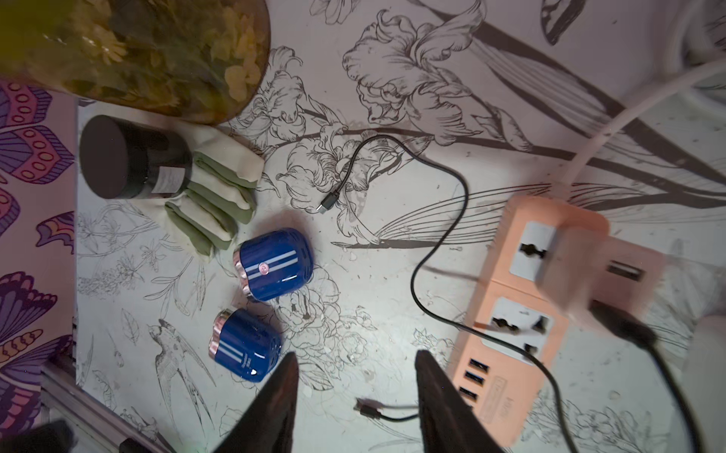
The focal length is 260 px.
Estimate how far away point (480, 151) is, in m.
0.191
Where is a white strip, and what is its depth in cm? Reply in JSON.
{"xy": [253, 268], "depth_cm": 22.8}
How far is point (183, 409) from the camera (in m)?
0.330
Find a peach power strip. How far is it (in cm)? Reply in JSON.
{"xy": [497, 379], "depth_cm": 17.2}
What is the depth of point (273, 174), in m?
0.251
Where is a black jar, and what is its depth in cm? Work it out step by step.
Location: (134, 157)
Opposite edges: (125, 198), (143, 125)
Size in pixels = √((143 - 125)² + (198 - 125)²) = 75 px
True size ≈ 6.5 cm
Distance = focal length · true size / size in pixels = 260 · 6.5 / 75 = 22.5 cm
